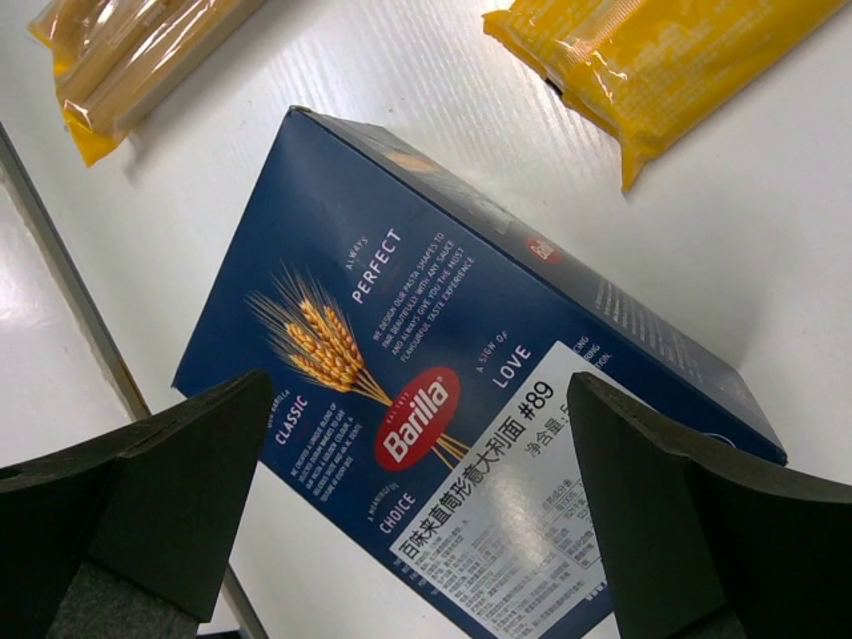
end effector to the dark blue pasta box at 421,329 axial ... 0.029 m
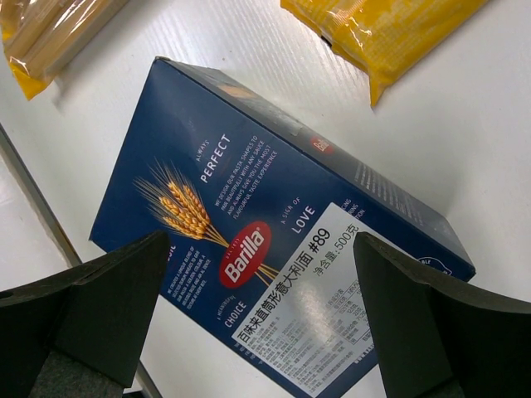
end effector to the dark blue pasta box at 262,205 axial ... 0.026 m
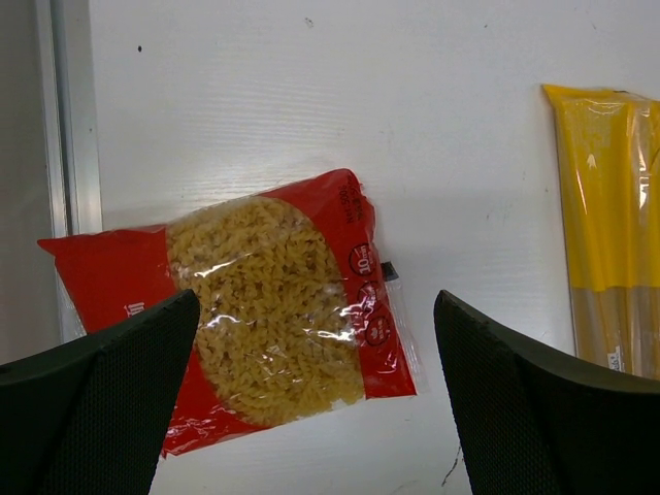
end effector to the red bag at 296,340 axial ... 0.044 m
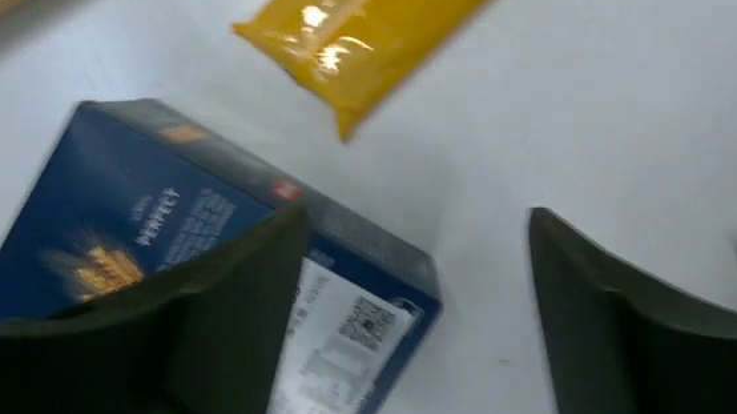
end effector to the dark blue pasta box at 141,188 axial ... 0.056 m
